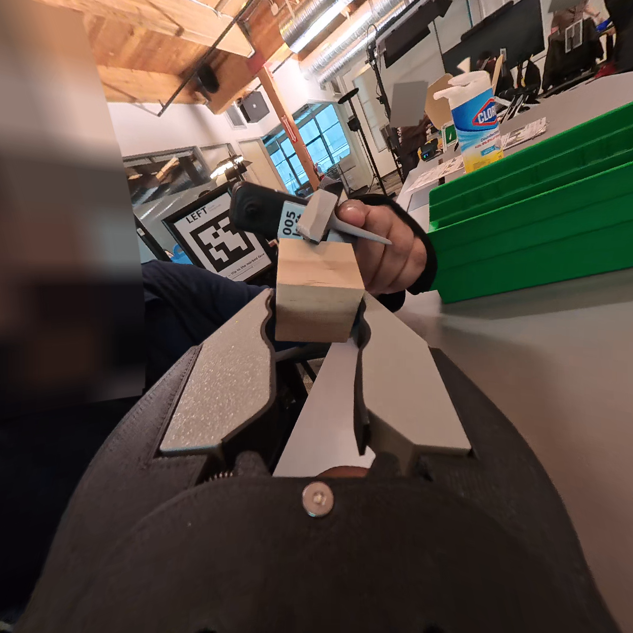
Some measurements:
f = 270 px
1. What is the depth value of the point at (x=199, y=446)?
0.062 metres.
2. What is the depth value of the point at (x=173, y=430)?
0.065 metres.
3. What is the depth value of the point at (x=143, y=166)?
3.806 metres.
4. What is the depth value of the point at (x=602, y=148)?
0.338 metres.
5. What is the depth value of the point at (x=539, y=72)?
3.654 metres.
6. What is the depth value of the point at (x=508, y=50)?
4.354 metres.
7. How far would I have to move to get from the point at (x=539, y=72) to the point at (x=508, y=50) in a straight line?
1.229 metres.
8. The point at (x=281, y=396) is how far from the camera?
0.630 metres.
